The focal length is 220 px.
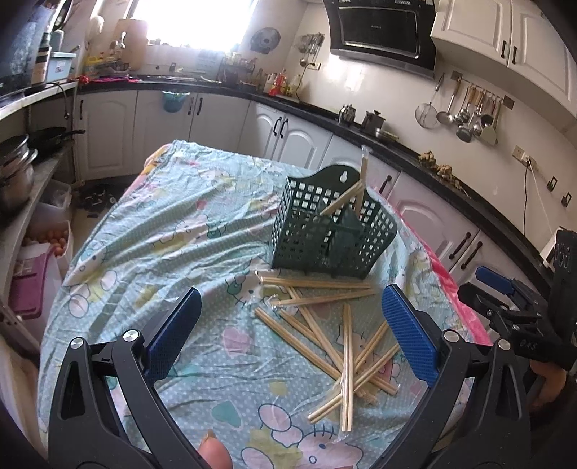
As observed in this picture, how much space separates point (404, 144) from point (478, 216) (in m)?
0.837

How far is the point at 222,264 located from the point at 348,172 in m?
0.237

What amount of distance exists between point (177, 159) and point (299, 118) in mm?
833

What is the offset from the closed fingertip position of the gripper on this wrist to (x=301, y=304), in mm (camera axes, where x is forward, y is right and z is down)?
(158, 18, 66)

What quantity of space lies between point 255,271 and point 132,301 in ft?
0.561

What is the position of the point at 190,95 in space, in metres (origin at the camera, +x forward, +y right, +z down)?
(1.149, -0.630, -0.872)

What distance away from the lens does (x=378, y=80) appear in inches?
48.34

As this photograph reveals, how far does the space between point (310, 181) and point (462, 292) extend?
25.9 cm

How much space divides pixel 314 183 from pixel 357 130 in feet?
3.614

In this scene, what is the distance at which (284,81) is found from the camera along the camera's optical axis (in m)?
1.641

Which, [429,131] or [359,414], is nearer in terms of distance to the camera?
[359,414]

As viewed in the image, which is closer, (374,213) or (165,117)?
(374,213)

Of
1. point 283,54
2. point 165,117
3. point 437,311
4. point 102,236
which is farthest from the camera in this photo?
point 283,54

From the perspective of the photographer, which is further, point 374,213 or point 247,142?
point 247,142

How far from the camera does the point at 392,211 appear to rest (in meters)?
0.681

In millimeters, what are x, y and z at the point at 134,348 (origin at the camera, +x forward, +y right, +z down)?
(55, -54, 41)

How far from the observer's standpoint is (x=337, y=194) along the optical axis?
353 millimetres

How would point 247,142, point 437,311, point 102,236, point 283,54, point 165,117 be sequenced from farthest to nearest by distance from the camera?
point 283,54 > point 247,142 > point 165,117 > point 437,311 > point 102,236

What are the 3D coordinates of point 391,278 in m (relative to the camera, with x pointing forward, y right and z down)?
(0.399, 0.204, 0.096)

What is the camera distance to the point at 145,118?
105.8 cm

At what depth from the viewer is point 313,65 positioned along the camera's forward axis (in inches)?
63.37

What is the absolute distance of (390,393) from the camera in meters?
0.202

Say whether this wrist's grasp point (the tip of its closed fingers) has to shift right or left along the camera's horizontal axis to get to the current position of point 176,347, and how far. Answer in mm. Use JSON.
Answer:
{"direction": "left", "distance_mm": 47}

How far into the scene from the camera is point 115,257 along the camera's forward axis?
241mm

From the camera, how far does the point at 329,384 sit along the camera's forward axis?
0.663ft

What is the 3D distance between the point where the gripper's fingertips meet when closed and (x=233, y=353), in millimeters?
137

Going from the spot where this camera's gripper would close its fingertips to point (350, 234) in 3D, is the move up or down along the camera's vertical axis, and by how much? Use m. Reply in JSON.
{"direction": "up", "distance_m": 0.028}
